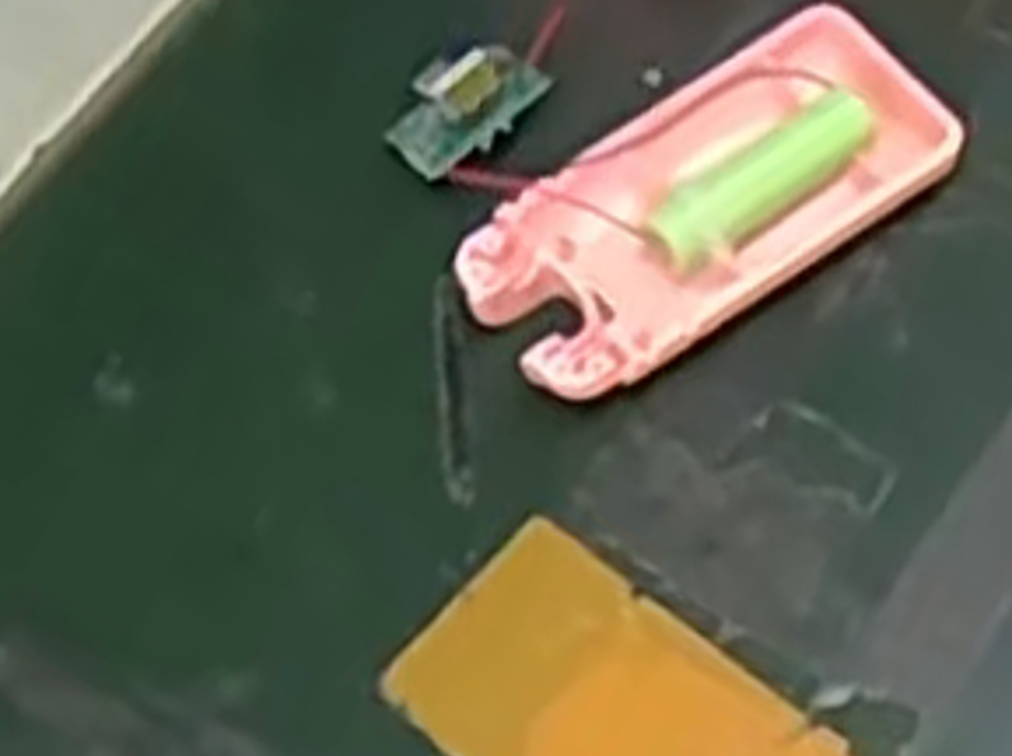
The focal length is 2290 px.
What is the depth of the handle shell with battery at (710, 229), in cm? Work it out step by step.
Endpoints: (480, 328), (892, 53)
Actual size ≈ 9.5 cm
Apparent size = √((892 - 480)² + (328 - 53)²) = 495 px
Distance from the camera = focal length · actual size / apparent size = 2290 · 9.5 / 495 = 43.9 cm
